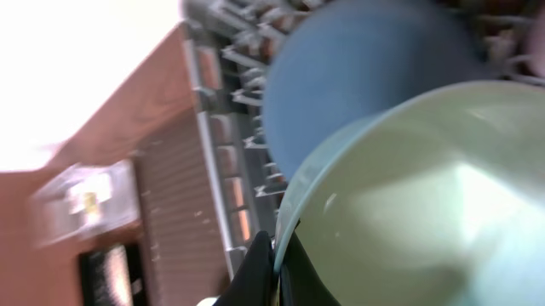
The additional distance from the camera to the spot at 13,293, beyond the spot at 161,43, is 13 in.
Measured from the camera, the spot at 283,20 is 14 in away.
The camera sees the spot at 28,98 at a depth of 24 in.
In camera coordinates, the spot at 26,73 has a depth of 21 in.
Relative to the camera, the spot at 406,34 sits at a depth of 7 in.
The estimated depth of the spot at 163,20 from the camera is 20 in.
